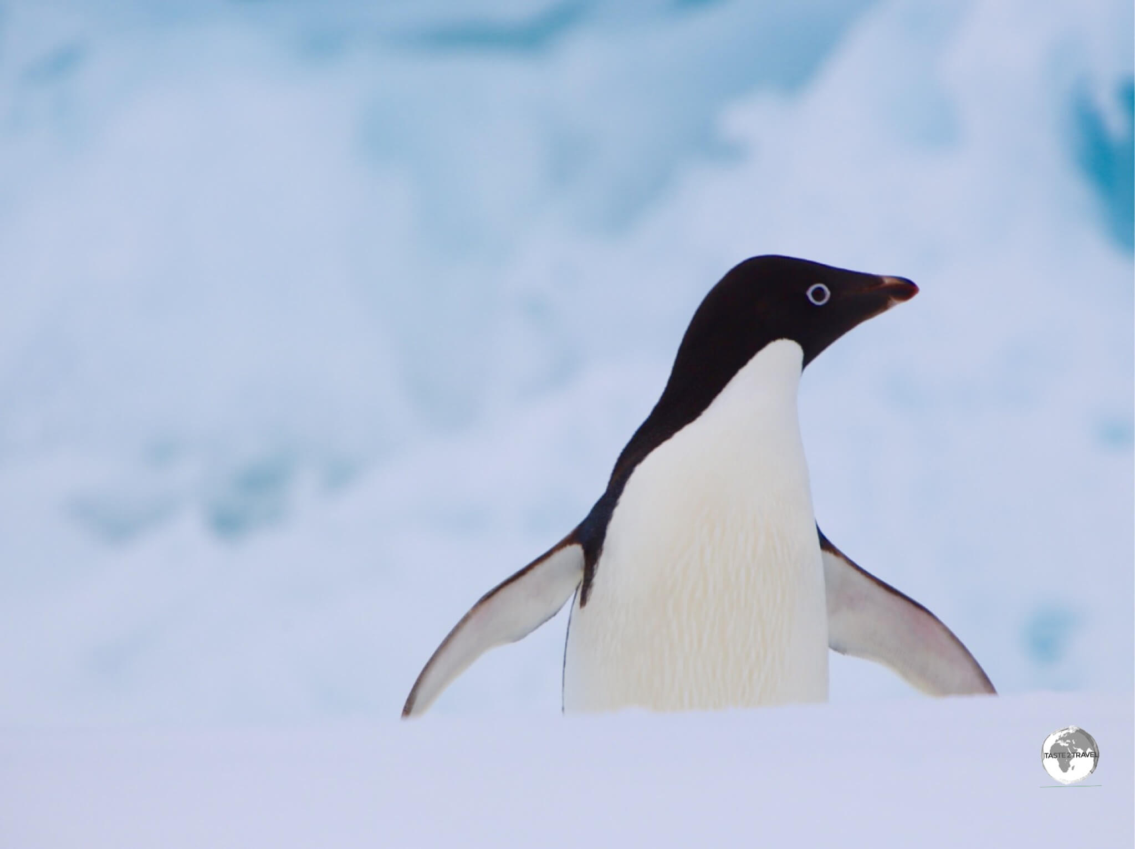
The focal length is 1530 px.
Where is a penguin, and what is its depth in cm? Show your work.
Position in the image: (720, 532)
Edges: (615, 710), (869, 274)
Apparent size = sqrt((869 - 615)**2 + (710 - 274)**2) = 505 px
True size ~ 38.0 cm
Distance = focal length * true size / apparent size = 1530 * 38.0 / 505 = 115.1 cm
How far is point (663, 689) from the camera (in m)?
1.113
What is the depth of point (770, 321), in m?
1.179
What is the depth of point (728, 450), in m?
1.140
